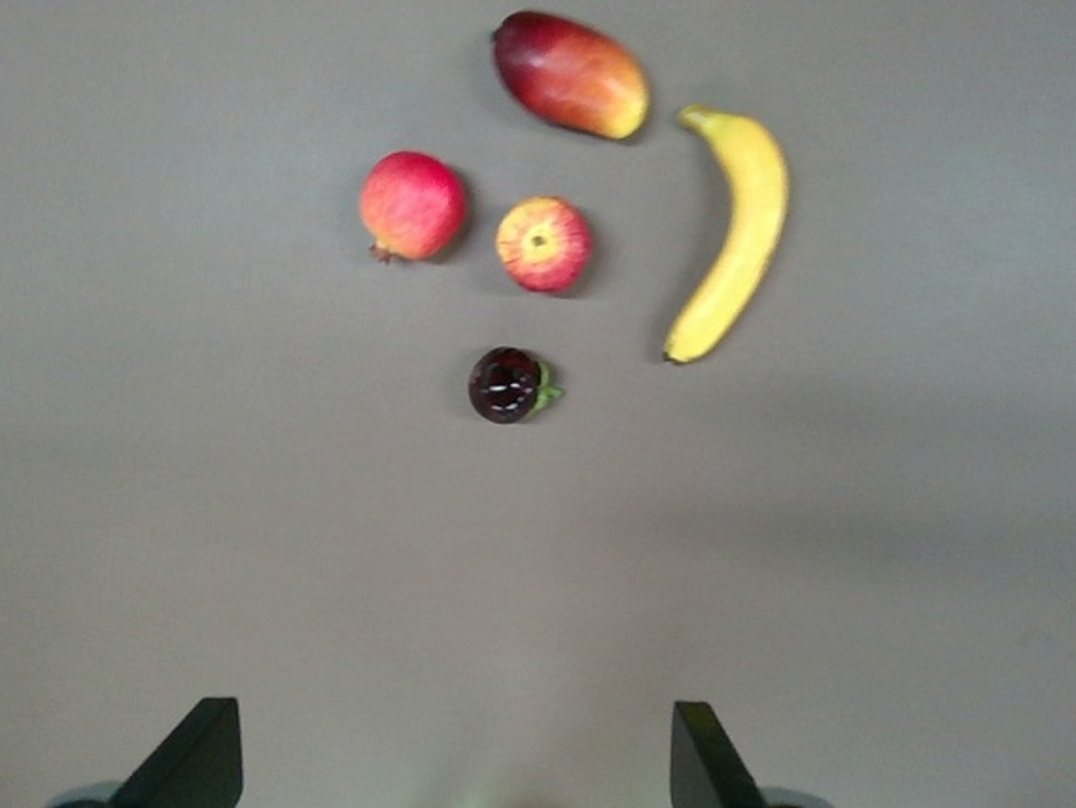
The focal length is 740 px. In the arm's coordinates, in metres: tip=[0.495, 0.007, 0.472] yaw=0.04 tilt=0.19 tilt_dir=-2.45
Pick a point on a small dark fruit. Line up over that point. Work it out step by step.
Small dark fruit: at (509, 379)
Spot straight below the gripper: (574, 421)
Gap right in the picture: about -0.048 m
Gap up in the picture: about 0.041 m
Picture right, in the arm's axes = (cos(yaw), sin(yaw)) = (cos(0.04), sin(0.04)) = (0.999, 0.040)
Picture up, in the arm's axes = (-sin(yaw), cos(yaw)) = (-0.040, 0.999)
Move = gap right * picture right + gap up * picture up = -0.048 * (0.999, 0.040) + 0.041 * (-0.040, 0.999) = (-0.050, 0.039) m
Target = tip + move = (0.495, 0.007) + (-0.050, 0.039) = (0.445, 0.046) m
Distance to move = sqrt((-0.050)^2 + 0.039^2) = 0.063 m
Already lined up (within 0.02 m)? 0.063 >= 0.02, so no
